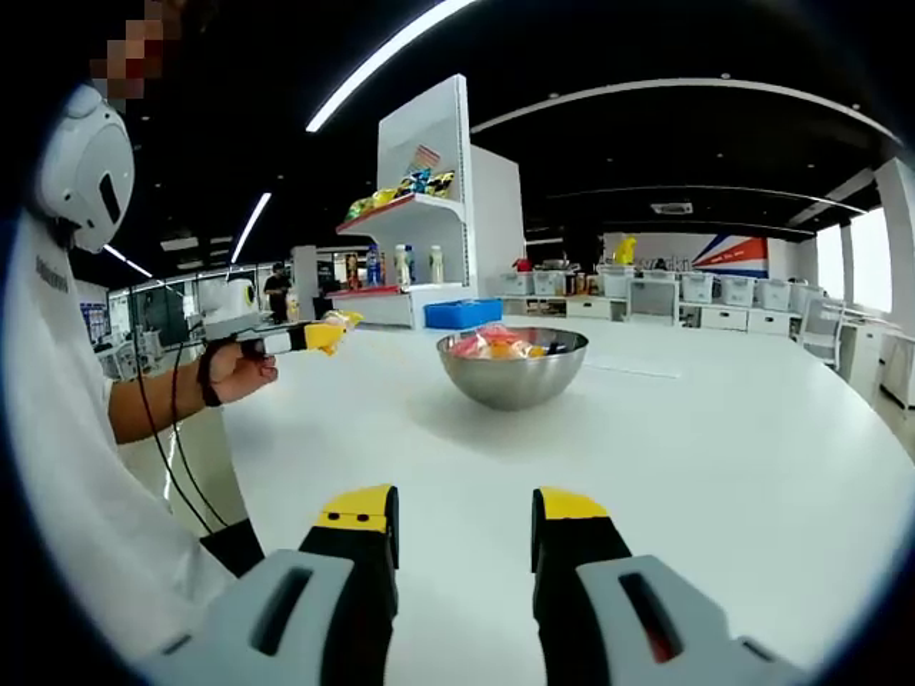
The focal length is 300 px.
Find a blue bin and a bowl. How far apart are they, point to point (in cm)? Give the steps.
Blue bin: at (459, 315), depth ≈ 105.1 cm
Bowl: at (501, 385), depth ≈ 32.2 cm
Difference across the image ≈ 16.3 cm
Depth difference = 105.1 − 32.2 = 72.9 cm
Straight-line distance = √(difference across the image² + depth difference²) = √(16.3² + 72.9²) = 74.7 cm
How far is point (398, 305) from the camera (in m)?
1.164
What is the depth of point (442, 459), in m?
0.285
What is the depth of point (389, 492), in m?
0.092
